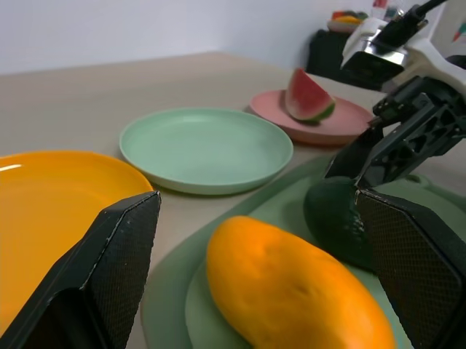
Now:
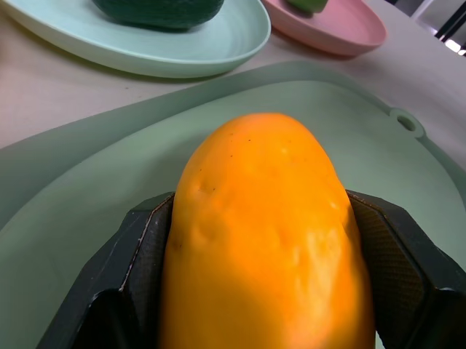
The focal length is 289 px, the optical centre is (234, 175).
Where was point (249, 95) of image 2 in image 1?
[291, 189]
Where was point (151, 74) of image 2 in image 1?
[229, 192]
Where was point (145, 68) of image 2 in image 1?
[226, 189]
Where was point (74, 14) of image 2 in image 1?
[175, 168]
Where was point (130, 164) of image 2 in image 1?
hidden
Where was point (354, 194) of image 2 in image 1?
on the gripper
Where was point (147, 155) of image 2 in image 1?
hidden
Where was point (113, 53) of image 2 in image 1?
[208, 185]
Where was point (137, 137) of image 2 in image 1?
hidden
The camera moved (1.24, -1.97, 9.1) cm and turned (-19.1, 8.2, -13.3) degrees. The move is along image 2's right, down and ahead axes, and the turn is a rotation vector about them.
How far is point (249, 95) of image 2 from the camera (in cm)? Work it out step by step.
In image 1: (291, 189)
Lens distortion: small
Corrected for the turn = (291, 189) rotated by (19.1, -8.2, 13.3) degrees = (257, 100)
Disparity in x = 257 - 249 = 8 px, too small to triangulate
Depth ≈ 19.1 cm
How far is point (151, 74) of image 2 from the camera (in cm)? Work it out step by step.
In image 1: (229, 192)
Lens distortion: small
Corrected for the turn = (229, 192) rotated by (19.1, -8.2, 13.3) degrees = (194, 87)
Disparity in x = 194 - 151 = 43 px
Pixels from centre = 194 - 234 = -40 px
Depth = (focal length × move right - pixels from centre × move ahead) / disparity = (289 × 1.24 - (-40) × 9.1) / 43 = (358.36 - (-364)) / 43 = 722.36 / 43 = 16.8 cm
